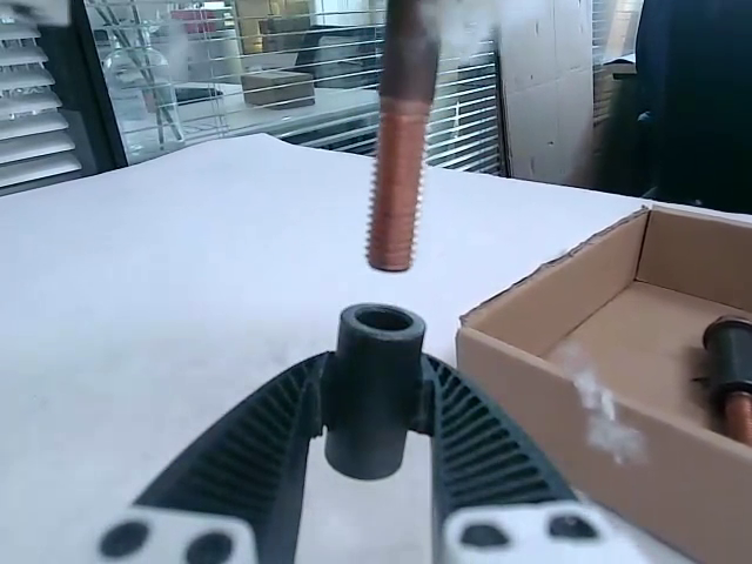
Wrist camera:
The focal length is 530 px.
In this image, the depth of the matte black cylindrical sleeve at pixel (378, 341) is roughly 109 millimetres.
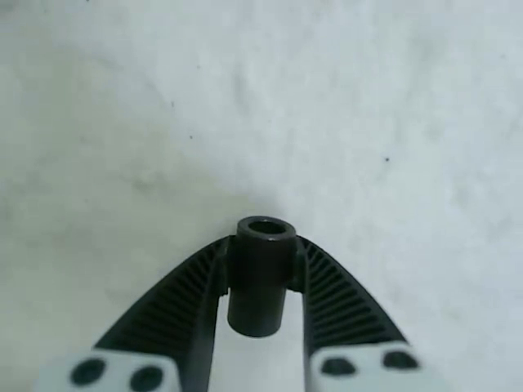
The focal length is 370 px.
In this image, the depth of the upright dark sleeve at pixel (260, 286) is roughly 114 millimetres.
